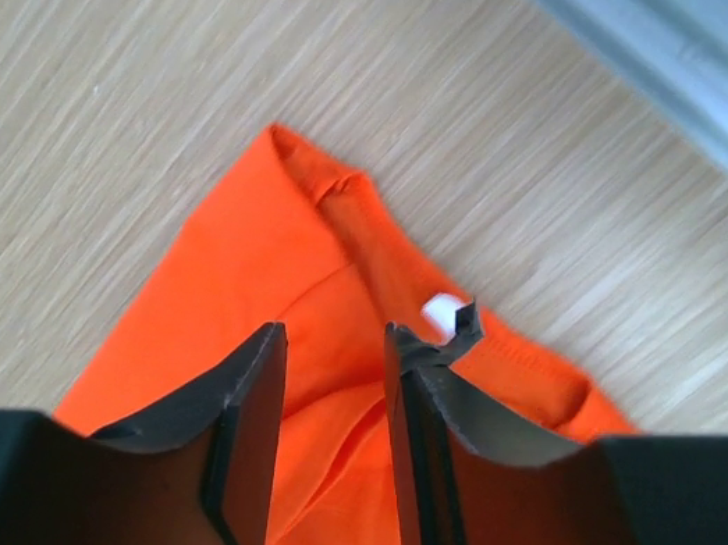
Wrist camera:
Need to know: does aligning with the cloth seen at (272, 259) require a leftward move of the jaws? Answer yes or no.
yes
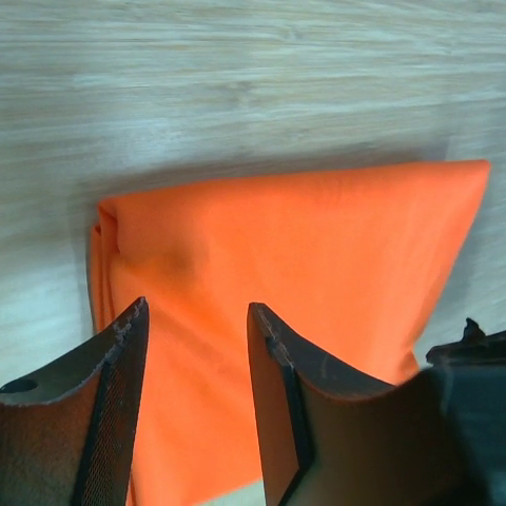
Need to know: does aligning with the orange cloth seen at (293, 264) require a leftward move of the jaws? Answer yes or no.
no
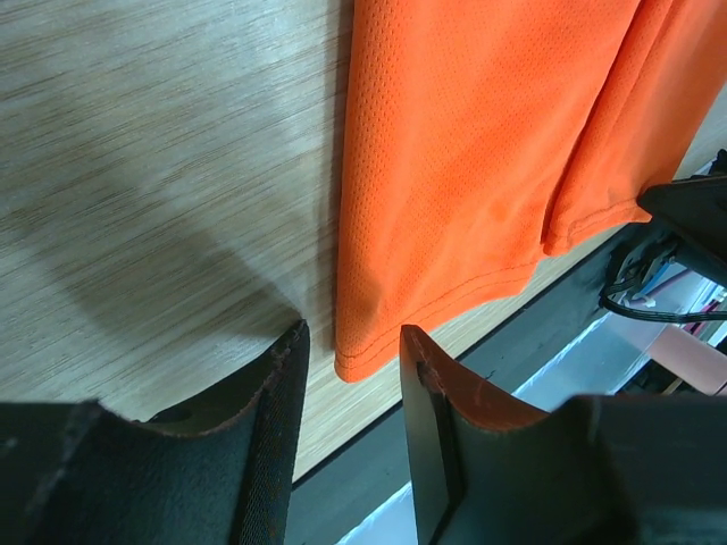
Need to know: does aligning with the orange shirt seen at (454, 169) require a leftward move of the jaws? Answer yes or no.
no
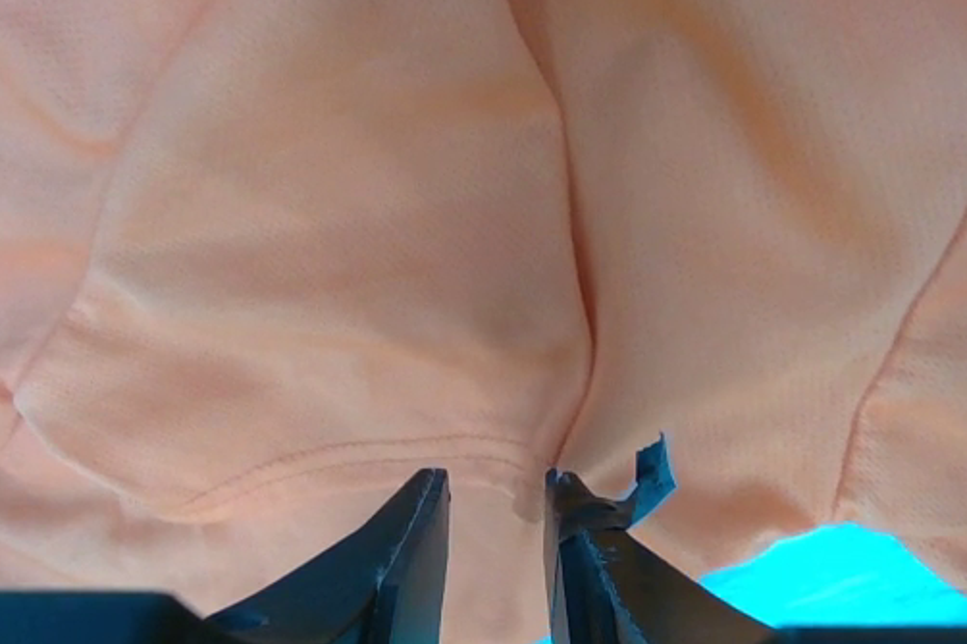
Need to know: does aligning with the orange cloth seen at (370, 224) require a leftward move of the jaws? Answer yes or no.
yes
